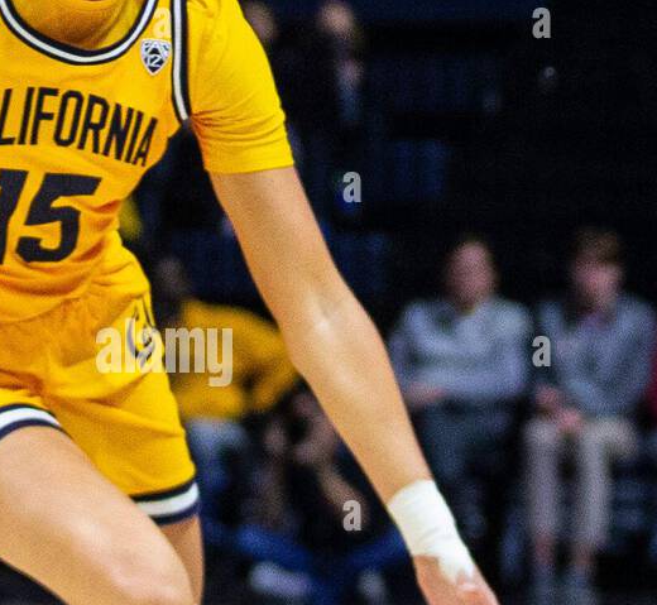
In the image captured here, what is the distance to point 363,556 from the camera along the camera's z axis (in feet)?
39.9

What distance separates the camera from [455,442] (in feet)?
39.4

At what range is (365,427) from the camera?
4.42 metres

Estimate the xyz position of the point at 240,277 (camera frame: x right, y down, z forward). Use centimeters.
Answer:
(-44, -13, 1362)

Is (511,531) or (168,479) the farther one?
(511,531)

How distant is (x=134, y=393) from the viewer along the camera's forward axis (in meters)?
4.76

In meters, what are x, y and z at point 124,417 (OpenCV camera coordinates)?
(-0.35, 0.20, 4.73)

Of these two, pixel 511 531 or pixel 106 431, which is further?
pixel 511 531

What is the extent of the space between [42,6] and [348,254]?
9197mm

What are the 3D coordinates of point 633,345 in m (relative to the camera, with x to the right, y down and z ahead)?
(1.33, 0.19, 11.96)

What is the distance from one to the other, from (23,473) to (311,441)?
7.68m

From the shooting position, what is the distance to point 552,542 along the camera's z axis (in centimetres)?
1199

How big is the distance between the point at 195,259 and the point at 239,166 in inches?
357

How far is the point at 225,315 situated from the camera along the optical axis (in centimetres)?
1218

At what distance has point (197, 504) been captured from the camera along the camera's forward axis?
15.7 feet

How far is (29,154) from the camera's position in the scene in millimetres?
4464

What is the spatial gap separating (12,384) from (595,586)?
8127mm

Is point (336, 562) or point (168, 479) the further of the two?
point (336, 562)

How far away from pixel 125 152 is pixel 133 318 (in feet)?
1.31

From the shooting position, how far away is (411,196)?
46.9 feet

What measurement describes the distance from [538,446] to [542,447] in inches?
0.7
